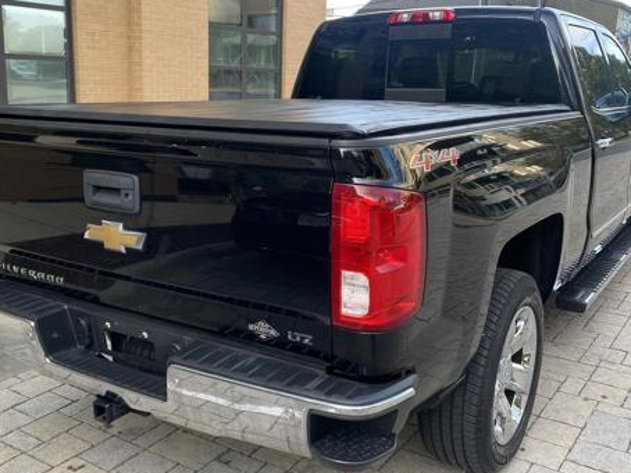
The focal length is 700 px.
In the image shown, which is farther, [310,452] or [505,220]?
[505,220]

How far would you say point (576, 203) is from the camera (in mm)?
3680

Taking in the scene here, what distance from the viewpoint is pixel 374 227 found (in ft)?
6.82

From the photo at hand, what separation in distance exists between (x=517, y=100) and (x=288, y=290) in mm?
2460

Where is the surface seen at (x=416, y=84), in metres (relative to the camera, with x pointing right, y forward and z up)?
(0.65, 4.50, 0.97)

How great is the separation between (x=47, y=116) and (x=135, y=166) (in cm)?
54

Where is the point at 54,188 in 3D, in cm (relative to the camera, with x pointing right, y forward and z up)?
(-102, 277, 19)

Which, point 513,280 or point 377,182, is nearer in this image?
point 377,182

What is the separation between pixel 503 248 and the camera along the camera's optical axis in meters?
3.08

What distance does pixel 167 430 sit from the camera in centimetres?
347

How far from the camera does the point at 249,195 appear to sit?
228 centimetres

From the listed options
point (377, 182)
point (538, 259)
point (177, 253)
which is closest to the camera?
point (377, 182)

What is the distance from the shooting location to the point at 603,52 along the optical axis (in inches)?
190

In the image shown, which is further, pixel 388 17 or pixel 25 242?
pixel 388 17

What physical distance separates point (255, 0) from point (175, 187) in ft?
32.8

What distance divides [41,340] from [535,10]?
3.24m

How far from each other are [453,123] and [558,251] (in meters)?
1.29

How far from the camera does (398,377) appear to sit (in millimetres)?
2274

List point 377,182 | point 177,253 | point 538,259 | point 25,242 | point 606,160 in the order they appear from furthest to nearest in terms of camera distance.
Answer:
point 606,160
point 538,259
point 25,242
point 177,253
point 377,182

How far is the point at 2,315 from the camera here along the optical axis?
9.31 ft

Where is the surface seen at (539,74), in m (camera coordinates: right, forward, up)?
(1.30, 4.06, 0.94)

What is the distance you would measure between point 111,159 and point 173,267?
461mm

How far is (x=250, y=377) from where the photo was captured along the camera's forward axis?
2.24 m
